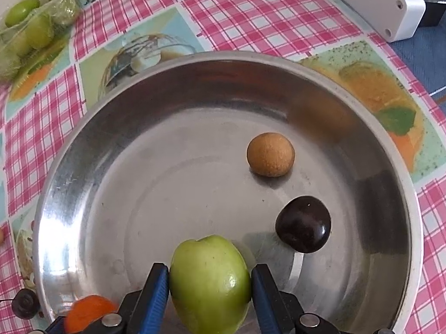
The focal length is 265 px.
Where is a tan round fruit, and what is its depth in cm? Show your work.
Pixel: (270, 154)
Edges: (246, 155), (295, 155)
Span in pixels = 295 - 246 = 49 px
Real span ≈ 2.8 cm
Distance = focal length × real span / span in pixels = 265 × 2.8 / 49 = 15.1 cm
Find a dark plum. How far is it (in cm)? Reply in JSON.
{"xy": [303, 225], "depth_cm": 12.6}
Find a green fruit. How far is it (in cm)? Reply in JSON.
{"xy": [211, 289], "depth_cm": 10.9}
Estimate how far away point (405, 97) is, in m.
0.14
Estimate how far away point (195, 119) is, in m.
0.17
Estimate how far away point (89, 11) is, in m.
0.26
